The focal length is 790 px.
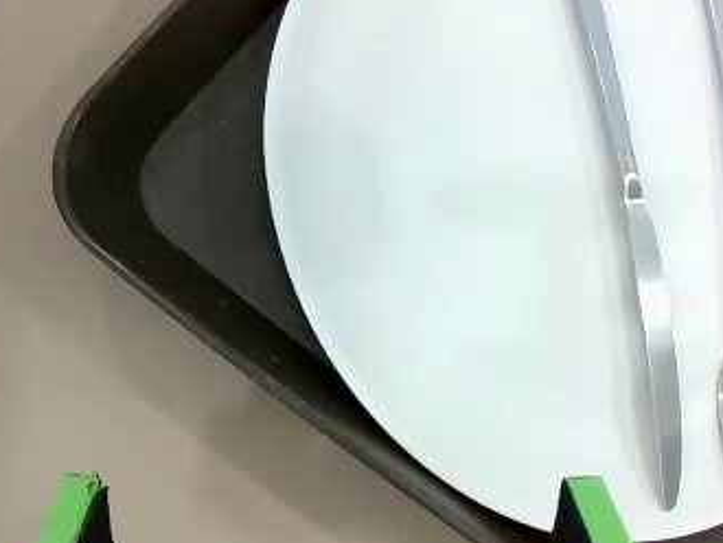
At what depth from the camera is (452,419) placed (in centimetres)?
22.9

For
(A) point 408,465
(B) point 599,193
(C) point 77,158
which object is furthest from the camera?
(B) point 599,193

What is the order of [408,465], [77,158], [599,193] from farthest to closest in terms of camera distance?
[599,193]
[408,465]
[77,158]

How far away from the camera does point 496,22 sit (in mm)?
257

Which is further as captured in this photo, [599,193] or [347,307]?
[599,193]

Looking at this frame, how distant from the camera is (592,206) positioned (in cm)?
25.8

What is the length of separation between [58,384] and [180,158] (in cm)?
8.0

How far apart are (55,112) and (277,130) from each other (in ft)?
0.248

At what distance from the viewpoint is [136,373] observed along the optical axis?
9.24 inches

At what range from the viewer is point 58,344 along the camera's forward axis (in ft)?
0.756

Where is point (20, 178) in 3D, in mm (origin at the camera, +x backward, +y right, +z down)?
(-234, -107, -29)

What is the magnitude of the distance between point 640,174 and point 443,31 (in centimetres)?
8.5

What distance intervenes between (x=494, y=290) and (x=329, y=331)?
0.184ft

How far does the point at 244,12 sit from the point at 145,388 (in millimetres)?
123

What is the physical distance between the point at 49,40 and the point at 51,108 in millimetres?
24

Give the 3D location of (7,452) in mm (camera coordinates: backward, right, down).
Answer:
(-222, -108, 55)

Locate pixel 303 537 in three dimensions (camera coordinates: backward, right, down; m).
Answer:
(-0.239, -0.018, 0.083)

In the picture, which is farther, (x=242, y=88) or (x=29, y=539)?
(x=242, y=88)

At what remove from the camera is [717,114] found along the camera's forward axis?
274mm

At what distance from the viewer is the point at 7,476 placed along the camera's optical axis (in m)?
0.221

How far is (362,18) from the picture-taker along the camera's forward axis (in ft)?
0.788

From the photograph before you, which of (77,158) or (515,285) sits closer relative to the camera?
(77,158)

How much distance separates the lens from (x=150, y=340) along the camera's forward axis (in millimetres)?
237
